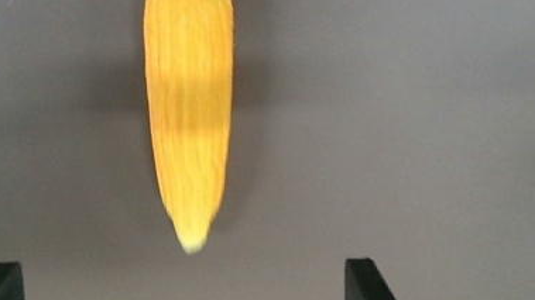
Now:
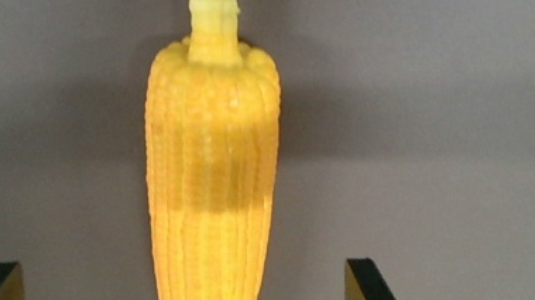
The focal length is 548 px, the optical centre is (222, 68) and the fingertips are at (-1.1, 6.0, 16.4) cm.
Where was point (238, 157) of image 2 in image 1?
[204, 47]
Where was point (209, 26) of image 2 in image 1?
out of view
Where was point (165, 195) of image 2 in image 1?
[158, 77]
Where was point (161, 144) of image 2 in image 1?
[154, 42]
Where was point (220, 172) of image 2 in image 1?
[193, 59]
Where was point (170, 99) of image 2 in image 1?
[159, 10]
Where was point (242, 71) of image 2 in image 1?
out of view
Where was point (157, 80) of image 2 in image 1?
[150, 0]
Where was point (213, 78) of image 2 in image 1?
out of view
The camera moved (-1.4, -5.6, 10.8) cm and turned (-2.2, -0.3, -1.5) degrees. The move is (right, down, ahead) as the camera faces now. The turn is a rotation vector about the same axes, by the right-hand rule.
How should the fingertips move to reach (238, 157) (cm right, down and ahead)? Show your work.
Match in image 1: (204, 47)
Lens distortion: small
With the camera's turn undone = (204, 47) rotated by (2.2, 0.3, 1.5) degrees = (208, 25)
Parallax in y = 25 - 157 = -132 px
Pixels from centre = 25 - 68 = -43 px
Depth = (focal length × move down - pixels from centre × move ahead) / parallax = (548 × (-5.6) - (-43) × 10.8) / (-132) = (-3068.8 - (-464.4)) / (-132) = -2604.4 / (-132) = 19.7 cm
Right of the camera = (x - centre x) × depth / focal length = (238 - 222) × 19.7 / 548 = 0.6 cm
Down from the camera = (y - centre y) × depth / focal length = (157 - 68) × 19.7 / 548 = 3.2 cm
Offset = (right, down, depth) - fingertips = (0.6, 3.2, 19.7) - (-1.1, 6.0, 16.4) = (1.7, -2.8, 3.3) cm
Between the fingers? no
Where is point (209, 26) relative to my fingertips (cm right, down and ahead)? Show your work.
Match in image 1: out of view, so can't triangulate
Depth ≈ 19.8 cm
Right of the camera = (x - centre x) × depth / focal length = (209 - 222) × 19.8 / 548 = -0.5 cm
Down from the camera = (y - centre y) × depth / focal length = (26 - 68) × 19.8 / 548 = -1.5 cm
Offset = (right, down, depth) - fingertips = (-0.5, -1.5, 19.8) - (-1.1, 6.0, 16.4) = (0.6, -7.5, 3.4) cm
Between the fingers? no
